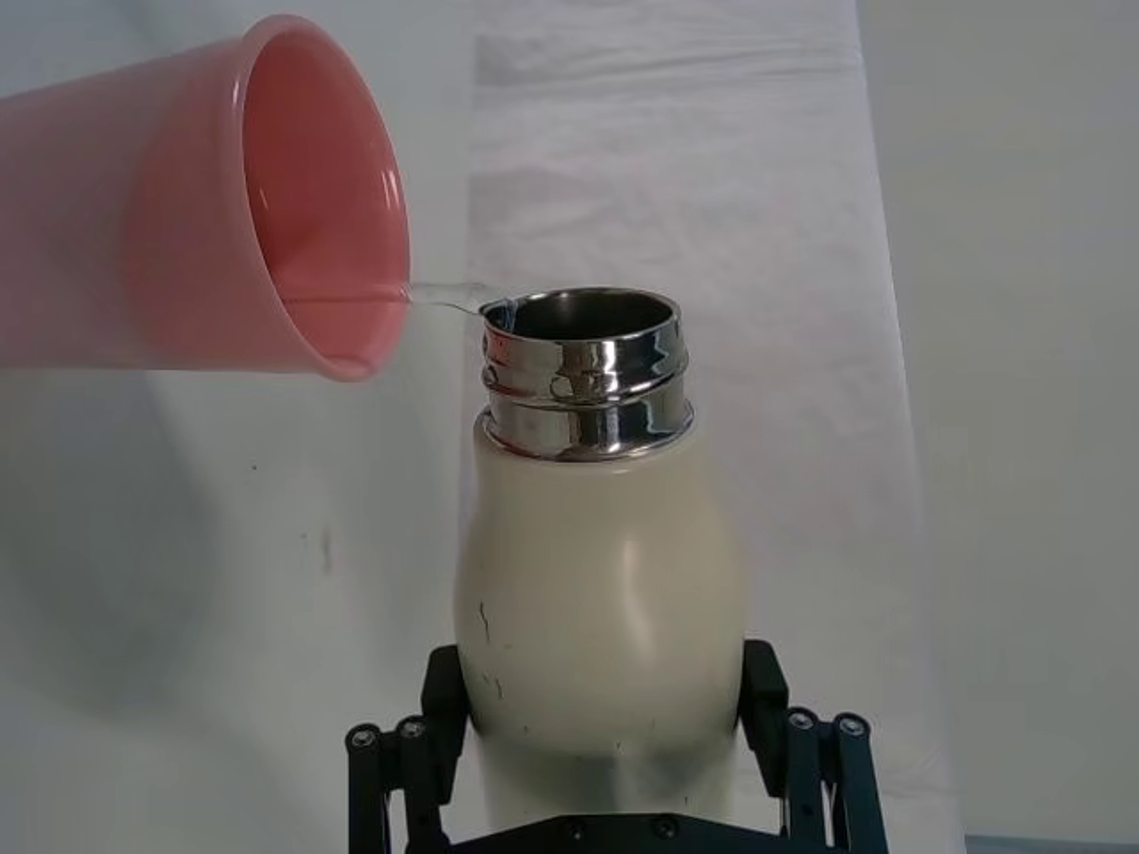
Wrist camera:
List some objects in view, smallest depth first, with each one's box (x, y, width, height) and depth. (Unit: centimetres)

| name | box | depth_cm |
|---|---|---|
| pink plastic cup | [0, 16, 409, 363] | 10.8 |
| white cloth | [0, 0, 472, 854] | 22.0 |
| white cloth | [470, 0, 493, 854] | 56.6 |

